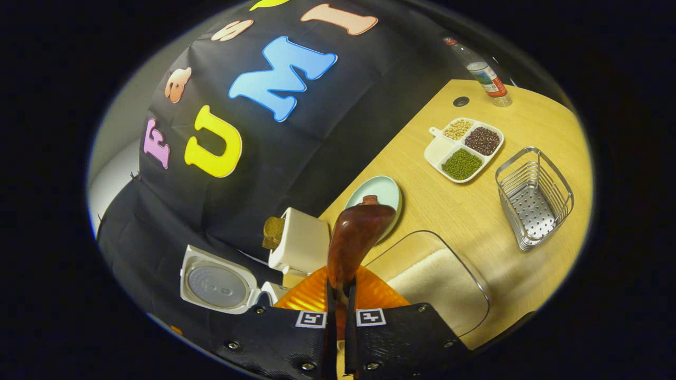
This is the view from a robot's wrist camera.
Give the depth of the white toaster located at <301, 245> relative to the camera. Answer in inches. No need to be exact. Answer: About 16 inches.
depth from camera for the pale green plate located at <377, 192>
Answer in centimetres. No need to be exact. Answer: About 46 centimetres.
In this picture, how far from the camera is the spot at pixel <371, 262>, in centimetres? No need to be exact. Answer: About 35 centimetres.
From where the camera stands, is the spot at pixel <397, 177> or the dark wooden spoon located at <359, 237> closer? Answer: The dark wooden spoon located at <359, 237>.
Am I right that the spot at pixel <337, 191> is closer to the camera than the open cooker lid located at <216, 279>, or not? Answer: Nope.
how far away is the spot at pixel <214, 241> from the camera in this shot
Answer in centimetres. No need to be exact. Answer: About 77 centimetres.
